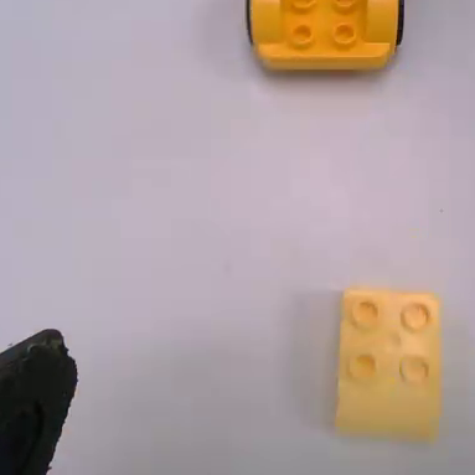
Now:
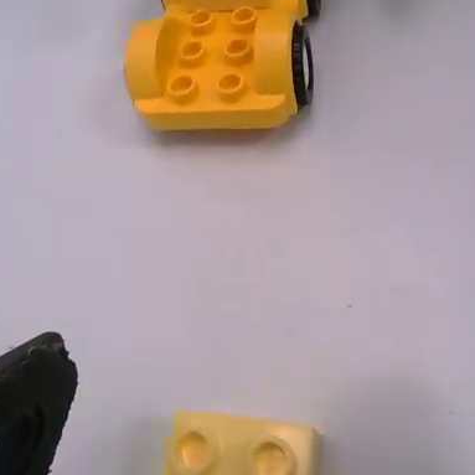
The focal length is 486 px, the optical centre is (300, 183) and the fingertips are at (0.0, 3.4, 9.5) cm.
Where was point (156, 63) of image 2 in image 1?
[280, 15]
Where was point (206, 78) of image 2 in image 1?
[319, 26]
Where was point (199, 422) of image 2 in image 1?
[370, 294]
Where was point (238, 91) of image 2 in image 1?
[352, 41]
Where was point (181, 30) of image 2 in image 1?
out of view
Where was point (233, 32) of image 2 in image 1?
out of view
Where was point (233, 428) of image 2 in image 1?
[393, 297]
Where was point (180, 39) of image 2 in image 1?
out of view
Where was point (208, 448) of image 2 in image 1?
[379, 309]
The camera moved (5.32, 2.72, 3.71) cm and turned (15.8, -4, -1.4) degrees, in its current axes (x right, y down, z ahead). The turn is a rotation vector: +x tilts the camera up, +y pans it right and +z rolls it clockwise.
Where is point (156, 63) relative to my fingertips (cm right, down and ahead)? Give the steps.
Match in image 1: (280, 15)
Lens distortion: small
With the camera's turn undone = (280, 15) rotated by (-15.8, 4, 1.4) degrees = (317, 155)
Disparity in x = 317 - 156 = 161 px
Pixels from centre = 317 - 300 = 17 px
Depth = (focal length · move right - pixels from centre · move ahead) / disparity = (486 · 5.32 - 17 · 3.71) / 161 = (2585.52 - 63.07) / 161 = 2522.45 / 161 = 15.7 cm
Right of the camera = (x - centre x) · depth / focal length = (156 - 300) · 15.7 / 486 = -4.7 cm
Down from the camera = (y - centre y) · depth / focal length = (63 - 183) · 15.7 / 486 = -3.9 cm
From the fingertips = (right, down, depth) - fingertips = (-4.7, -3.9, 15.7) - (0.0, 3.4, 9.5) = (-4.7, -7.3, 6.2) cm
Between the fingers? no
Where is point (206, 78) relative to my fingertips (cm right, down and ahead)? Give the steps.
Match in image 1: (319, 26)
Lens distortion: small
With the camera's turn undone = (319, 26) rotated by (-15.8, 4, 1.4) degrees = (354, 166)
Disparity in x = 354 - 206 = 148 px
Pixels from centre = 354 - 300 = 54 px
Depth = (focal length · move right - pixels from centre · move ahead) / disparity = (486 · 5.32 - 54 · 3.71) / 148 = (2585.52 - 200.34) / 148 = 2385.18 / 148 = 16.1 cm
Right of the camera = (x - centre x) · depth / focal length = (206 - 300) · 16.1 / 486 = -3.1 cm
Down from the camera = (y - centre y) · depth / focal length = (78 - 183) · 16.1 / 486 = -3.5 cm
From the fingertips = (right, down, depth) - fingertips = (-3.1, -3.5, 16.1) - (0.0, 3.4, 9.5) = (-3.1, -6.9, 6.6) cm
Between the fingers? no
